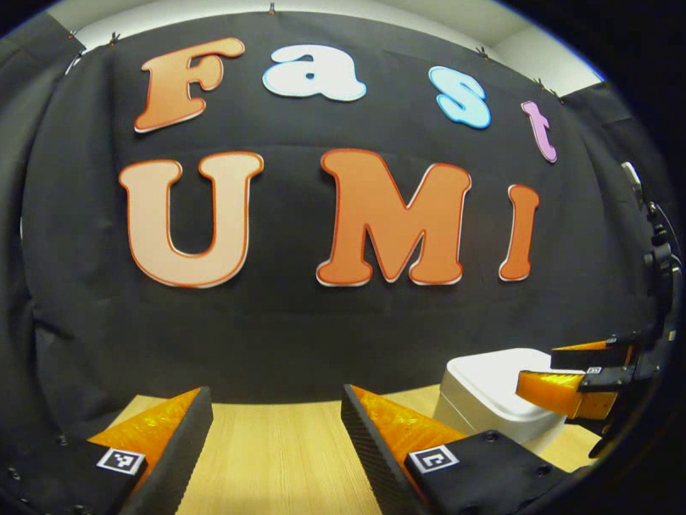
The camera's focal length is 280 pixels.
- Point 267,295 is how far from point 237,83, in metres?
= 0.533
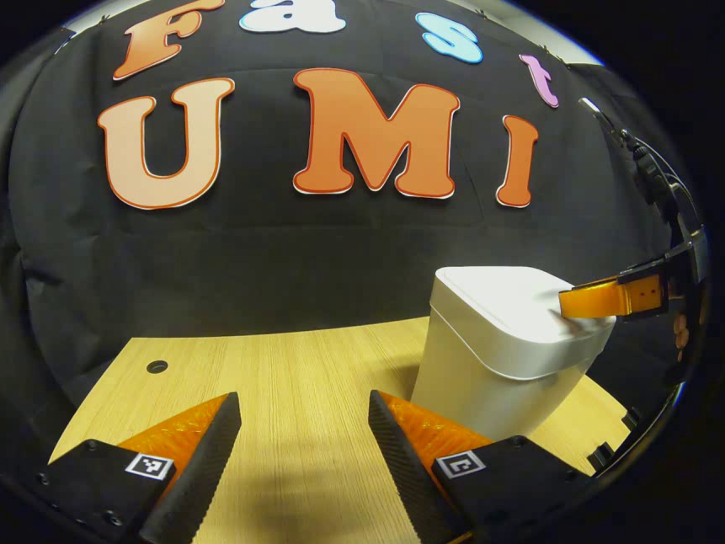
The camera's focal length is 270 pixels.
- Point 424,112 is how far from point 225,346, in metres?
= 0.770
